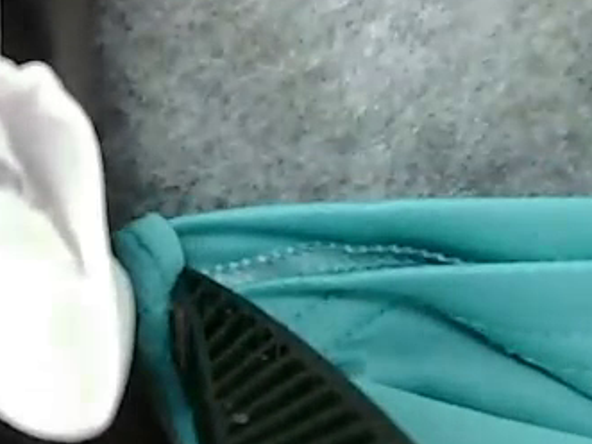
### the depth at the teal shirt at <517, 308>?
12.6 cm

### From this vantage point, how far off is pixel <582, 294>?
12.6 cm

### Give me the depth of pixel <312, 244>.
12.3 cm

### Find the depth of pixel <580, 285>.
12.5 cm

### Tell me the distance from the viewpoint to pixel <503, 303>.
12.5 cm

### i need the depth for pixel <172, 86>
11.8 cm

